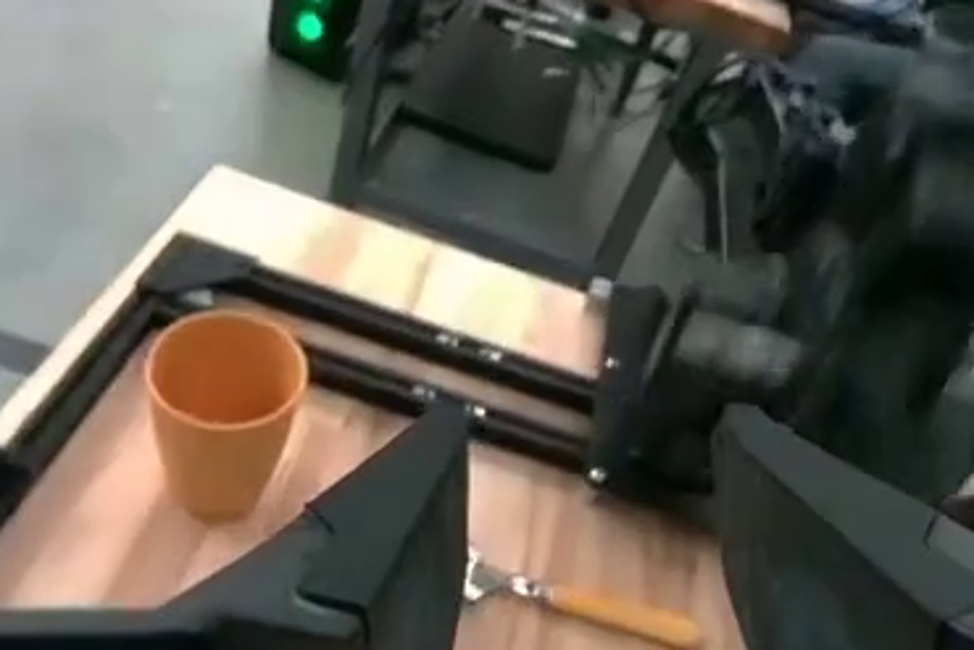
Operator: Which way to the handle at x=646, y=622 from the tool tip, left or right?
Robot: right
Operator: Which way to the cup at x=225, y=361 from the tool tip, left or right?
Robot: left
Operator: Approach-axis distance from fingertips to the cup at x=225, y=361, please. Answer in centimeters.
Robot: 33.5
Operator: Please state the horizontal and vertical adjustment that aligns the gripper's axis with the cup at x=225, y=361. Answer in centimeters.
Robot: left 18.2, down 13.7
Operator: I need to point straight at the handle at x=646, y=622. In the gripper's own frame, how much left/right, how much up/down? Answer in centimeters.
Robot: right 5.8, down 30.3
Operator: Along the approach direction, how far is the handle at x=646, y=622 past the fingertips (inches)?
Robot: 12.7
